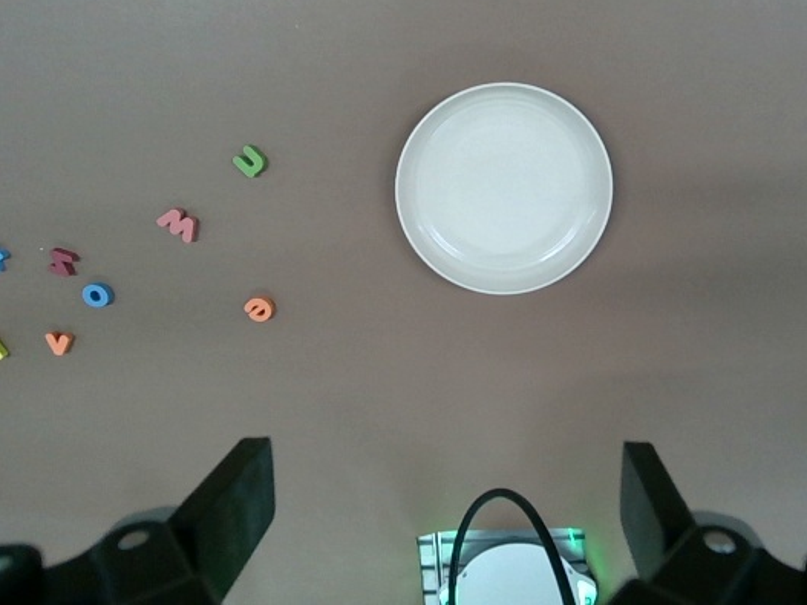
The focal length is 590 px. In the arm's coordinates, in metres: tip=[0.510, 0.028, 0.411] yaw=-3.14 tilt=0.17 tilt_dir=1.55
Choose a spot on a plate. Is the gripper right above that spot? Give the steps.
Plate: at (504, 172)
Where the gripper would land: (477, 180)
Gap right in the image ≈ 0.025 m
Gap up in the image ≈ 0.007 m
Image right, in the arm's axes = (cos(yaw), sin(yaw)) = (cos(-3.14), sin(-3.14)) = (-1.000, -0.002)
Image up, in the arm's axes = (-sin(yaw), cos(yaw)) = (0.002, -1.000)
Move = gap right * image right + gap up * image up = 0.025 * (-1.000, -0.002) + 0.007 * (0.002, -1.000) = (-0.025, -0.007) m
New position = tip + move = (0.510, 0.028) + (-0.025, -0.007) = (0.485, 0.021) m
Distance to move = sqrt((-0.025)^2 + (-0.007)^2) = 0.026 m
Lined up (within 0.02 m)? 0.026 >= 0.02, so no
